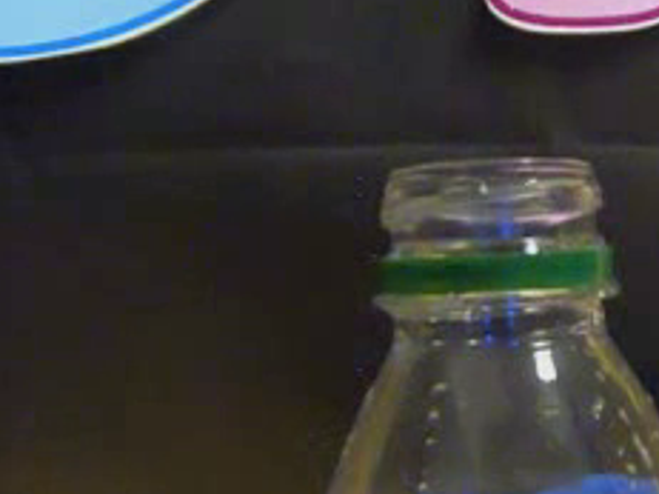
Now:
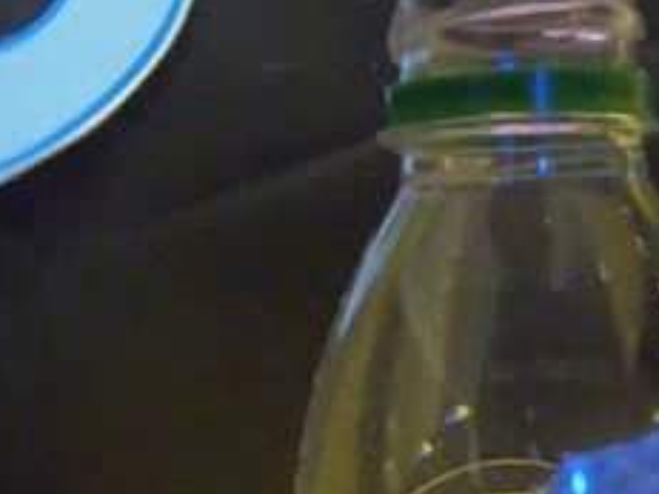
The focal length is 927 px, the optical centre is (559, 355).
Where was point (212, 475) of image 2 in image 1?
[86, 409]
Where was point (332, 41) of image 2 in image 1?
[362, 41]
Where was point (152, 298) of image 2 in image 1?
[91, 225]
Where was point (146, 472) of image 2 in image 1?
[16, 386]
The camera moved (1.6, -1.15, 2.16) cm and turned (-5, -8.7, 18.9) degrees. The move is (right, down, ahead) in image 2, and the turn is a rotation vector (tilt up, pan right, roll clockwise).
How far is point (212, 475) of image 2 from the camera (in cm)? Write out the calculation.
Match in image 1: (86, 409)
Lens distortion: too large to triangulate
Depth ≈ 55.1 cm
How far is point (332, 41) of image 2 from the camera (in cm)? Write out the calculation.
Match in image 1: (362, 41)
Lens distortion: too large to triangulate
Depth ≈ 45.0 cm
